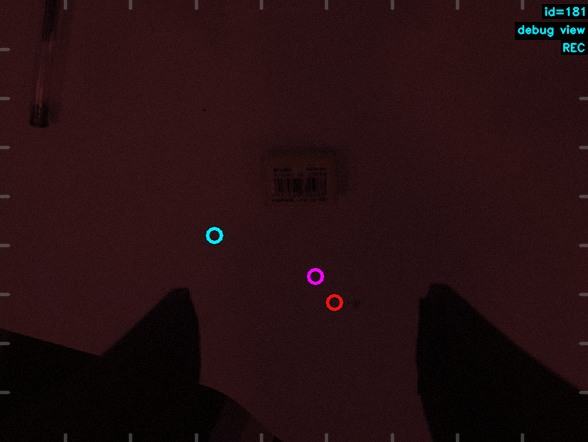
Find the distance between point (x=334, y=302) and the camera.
About 26.5 cm from the camera.
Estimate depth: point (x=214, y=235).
It's 25.7 cm away.
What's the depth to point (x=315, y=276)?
Point (x=315, y=276) sits about 26.0 cm away.
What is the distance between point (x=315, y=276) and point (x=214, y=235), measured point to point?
Around 5.2 cm, point to point.
